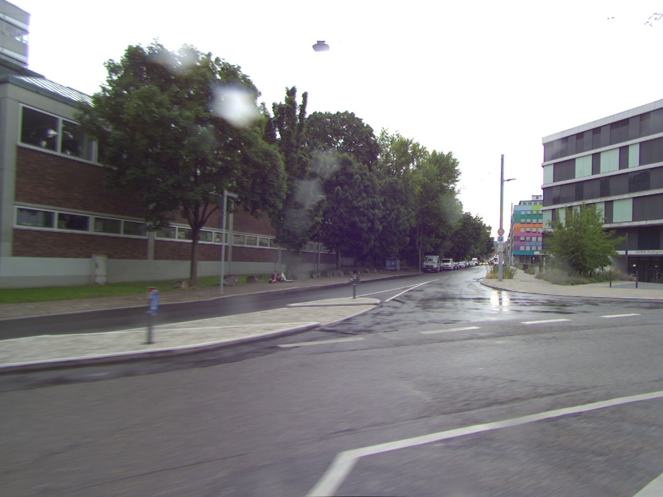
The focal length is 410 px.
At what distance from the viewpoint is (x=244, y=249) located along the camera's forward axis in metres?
32.3

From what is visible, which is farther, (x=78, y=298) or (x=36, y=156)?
(x=36, y=156)

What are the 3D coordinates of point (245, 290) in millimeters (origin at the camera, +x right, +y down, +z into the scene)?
(-3725, 1777, 18049)

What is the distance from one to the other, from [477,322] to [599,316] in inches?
151

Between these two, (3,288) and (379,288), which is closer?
(3,288)

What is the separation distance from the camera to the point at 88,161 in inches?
812

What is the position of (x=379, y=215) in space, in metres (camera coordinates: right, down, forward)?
(5.12, -3.40, 42.94)

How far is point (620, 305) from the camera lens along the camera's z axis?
1250cm

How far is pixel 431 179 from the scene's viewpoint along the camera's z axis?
195 feet

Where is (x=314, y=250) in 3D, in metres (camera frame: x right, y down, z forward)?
(-1.72, 0.22, 43.98)

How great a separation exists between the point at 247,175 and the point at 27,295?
367 inches

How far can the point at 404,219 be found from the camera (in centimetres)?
4424

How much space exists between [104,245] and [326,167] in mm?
18235

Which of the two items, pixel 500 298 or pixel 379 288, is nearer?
pixel 379 288

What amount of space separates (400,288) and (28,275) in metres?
16.3

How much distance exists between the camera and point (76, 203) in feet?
65.8

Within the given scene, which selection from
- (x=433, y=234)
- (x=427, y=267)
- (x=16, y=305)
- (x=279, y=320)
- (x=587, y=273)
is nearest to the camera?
(x=279, y=320)

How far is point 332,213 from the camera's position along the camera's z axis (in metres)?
34.3

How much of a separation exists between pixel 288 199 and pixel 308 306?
16.1 meters

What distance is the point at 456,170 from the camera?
6267 cm

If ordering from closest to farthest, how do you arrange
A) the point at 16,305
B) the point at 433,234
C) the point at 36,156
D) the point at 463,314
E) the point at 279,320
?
the point at 279,320 → the point at 463,314 → the point at 16,305 → the point at 36,156 → the point at 433,234

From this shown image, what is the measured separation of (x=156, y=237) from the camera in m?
24.4

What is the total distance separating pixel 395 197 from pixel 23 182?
3530 cm
